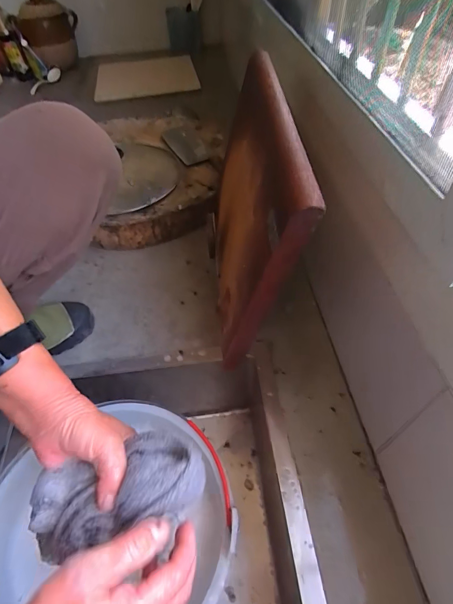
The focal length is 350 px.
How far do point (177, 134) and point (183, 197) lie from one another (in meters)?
0.256

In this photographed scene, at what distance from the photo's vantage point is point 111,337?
1.907 feet

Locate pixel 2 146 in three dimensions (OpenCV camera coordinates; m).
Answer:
(-0.212, -0.147, 0.328)

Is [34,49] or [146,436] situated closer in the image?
[146,436]

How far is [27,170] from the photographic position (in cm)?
34.0

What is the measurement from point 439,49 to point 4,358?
0.676 metres

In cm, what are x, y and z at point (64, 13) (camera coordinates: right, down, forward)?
(-52.9, -93.9, 112.4)

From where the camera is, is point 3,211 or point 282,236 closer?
point 282,236

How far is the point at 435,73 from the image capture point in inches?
20.34

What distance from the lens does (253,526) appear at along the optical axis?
56.7 cm

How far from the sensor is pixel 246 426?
66.5 centimetres

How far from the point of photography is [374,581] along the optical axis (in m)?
0.368

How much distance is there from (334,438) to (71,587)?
1.132 ft

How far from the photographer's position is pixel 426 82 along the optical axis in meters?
0.533

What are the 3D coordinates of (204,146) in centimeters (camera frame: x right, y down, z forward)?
(-5.3, -37.1, 82.3)

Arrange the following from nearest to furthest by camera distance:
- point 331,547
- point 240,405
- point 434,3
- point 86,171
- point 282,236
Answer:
point 282,236 < point 86,171 < point 331,547 < point 434,3 < point 240,405

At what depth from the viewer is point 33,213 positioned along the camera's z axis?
355mm

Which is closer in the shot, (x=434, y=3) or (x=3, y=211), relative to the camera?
(x=3, y=211)

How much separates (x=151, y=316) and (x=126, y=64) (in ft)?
3.985

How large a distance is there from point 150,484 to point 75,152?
308mm

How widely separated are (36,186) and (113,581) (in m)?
0.343

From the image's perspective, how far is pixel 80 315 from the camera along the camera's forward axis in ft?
1.857

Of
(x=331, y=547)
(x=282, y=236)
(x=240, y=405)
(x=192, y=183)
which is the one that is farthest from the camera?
(x=192, y=183)
